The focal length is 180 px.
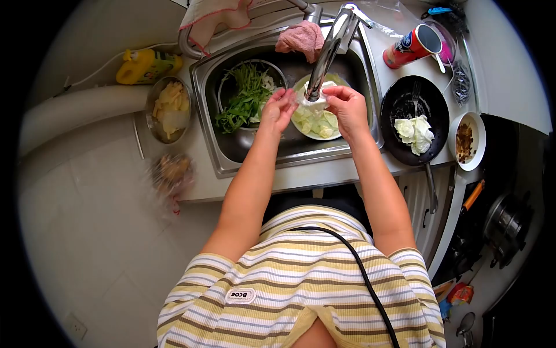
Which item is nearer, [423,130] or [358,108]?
[358,108]

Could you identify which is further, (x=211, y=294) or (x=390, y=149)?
(x=390, y=149)

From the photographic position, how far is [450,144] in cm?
38.8

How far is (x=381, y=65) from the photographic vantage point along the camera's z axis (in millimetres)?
383

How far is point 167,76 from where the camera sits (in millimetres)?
428

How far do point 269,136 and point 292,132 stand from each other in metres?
0.270

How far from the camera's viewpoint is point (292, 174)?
1.798 feet

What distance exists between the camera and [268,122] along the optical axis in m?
0.414

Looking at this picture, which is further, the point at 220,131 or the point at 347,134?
the point at 220,131

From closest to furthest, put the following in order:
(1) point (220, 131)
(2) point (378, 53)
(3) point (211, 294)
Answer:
1. (3) point (211, 294)
2. (2) point (378, 53)
3. (1) point (220, 131)

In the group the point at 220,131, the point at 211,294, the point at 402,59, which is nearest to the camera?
the point at 211,294

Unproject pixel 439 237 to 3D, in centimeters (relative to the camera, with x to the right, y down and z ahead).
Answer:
(73.2, 28.8, 57.1)

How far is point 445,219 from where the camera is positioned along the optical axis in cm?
52.6

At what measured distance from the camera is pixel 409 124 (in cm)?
40.8

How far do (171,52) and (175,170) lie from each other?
0.421m

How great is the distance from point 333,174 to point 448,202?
0.543m

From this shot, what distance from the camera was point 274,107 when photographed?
42.1cm

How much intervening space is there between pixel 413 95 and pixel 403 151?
0.182 metres

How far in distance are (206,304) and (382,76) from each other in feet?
2.033

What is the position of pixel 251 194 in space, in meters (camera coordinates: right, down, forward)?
(-0.070, 0.034, 0.352)

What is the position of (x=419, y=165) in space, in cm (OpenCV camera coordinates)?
(42.1, -3.8, 44.4)

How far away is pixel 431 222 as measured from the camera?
2.304 ft

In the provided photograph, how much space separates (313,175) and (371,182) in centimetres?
24.6
